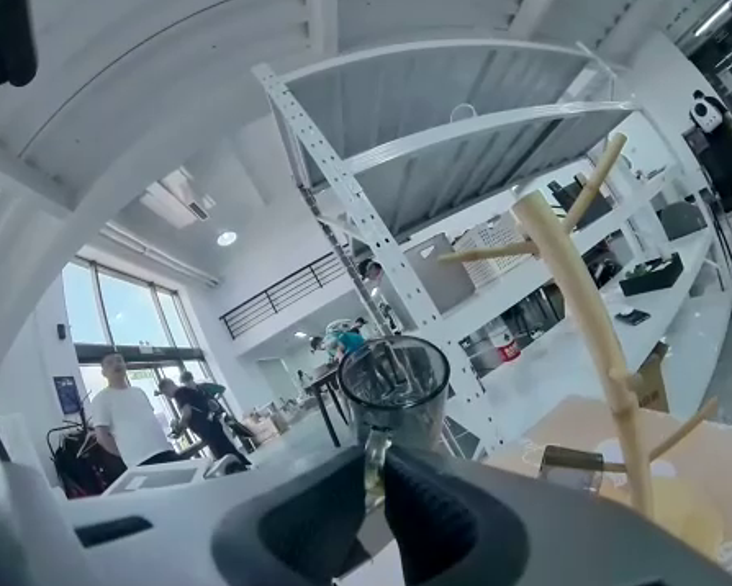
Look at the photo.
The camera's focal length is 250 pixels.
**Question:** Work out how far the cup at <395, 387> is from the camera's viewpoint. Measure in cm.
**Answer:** The cup at <395, 387> lies at roughly 11.9 centimetres from the camera.

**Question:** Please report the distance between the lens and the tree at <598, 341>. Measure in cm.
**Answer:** The tree at <598, 341> has a depth from the camera of 11.5 centimetres.

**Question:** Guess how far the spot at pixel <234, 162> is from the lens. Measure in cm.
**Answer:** From where the picture was taken, the spot at pixel <234, 162> is about 417.0 centimetres away.

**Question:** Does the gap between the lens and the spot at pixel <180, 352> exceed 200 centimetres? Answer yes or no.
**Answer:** yes

